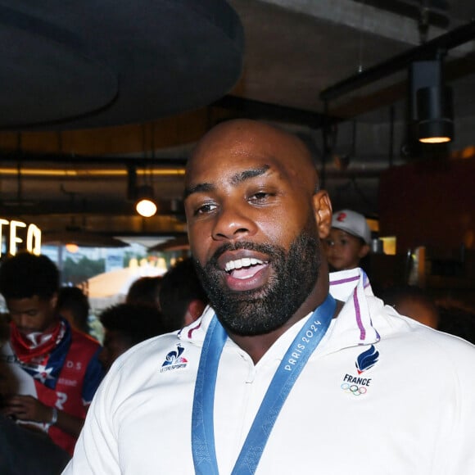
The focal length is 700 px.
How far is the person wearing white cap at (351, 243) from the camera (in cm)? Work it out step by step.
Edge pixels: (348, 209), (348, 269)
Real span ≈ 33.2 cm
Span in pixels = 269 - 209 = 60 px
Depth = focal length · real span / span in pixels = 700 · 33.2 / 60 = 387.3 cm
